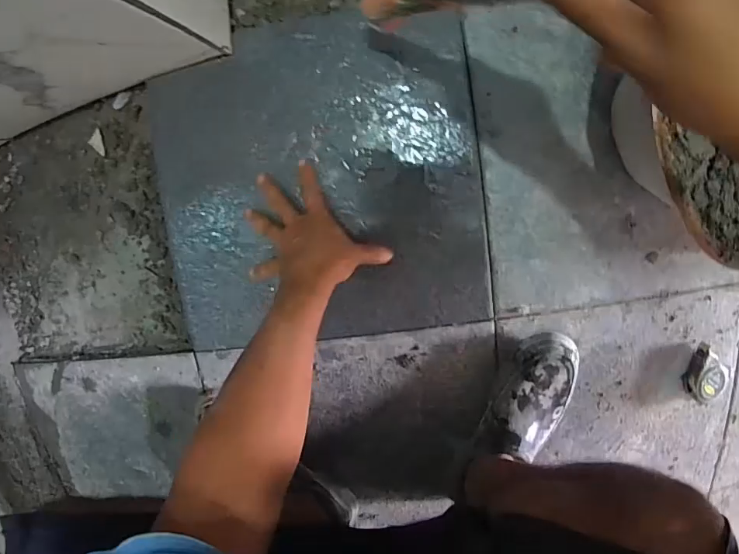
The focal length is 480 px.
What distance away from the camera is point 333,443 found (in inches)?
25.20

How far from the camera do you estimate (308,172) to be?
1.738 ft

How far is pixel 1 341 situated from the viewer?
65.4cm

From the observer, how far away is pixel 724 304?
557 mm

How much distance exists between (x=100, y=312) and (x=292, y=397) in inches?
18.60

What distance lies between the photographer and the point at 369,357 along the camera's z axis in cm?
60.5

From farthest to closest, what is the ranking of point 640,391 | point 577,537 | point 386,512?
1. point 386,512
2. point 640,391
3. point 577,537

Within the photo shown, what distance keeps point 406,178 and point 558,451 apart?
0.439 metres

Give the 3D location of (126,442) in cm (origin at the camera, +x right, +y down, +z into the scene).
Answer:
(-39.7, 26.4, 66.9)

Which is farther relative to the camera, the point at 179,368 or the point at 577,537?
the point at 179,368

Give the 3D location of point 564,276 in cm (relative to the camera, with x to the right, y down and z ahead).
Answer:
(24.2, -0.1, 56.2)

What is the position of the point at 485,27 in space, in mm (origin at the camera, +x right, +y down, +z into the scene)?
(135, -297, 499)

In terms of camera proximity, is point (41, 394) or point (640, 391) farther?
point (41, 394)

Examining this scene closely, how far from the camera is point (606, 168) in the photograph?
52.3cm

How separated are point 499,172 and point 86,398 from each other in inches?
27.73

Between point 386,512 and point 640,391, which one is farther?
point 386,512

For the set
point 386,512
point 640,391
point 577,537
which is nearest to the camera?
point 577,537

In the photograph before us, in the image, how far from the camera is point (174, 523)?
27.0 cm

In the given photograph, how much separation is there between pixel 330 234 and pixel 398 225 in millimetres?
112

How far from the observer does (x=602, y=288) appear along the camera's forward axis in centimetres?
56.2

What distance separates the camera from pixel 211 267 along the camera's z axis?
1.924 feet

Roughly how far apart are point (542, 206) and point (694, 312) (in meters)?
0.285

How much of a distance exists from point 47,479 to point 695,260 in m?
1.139
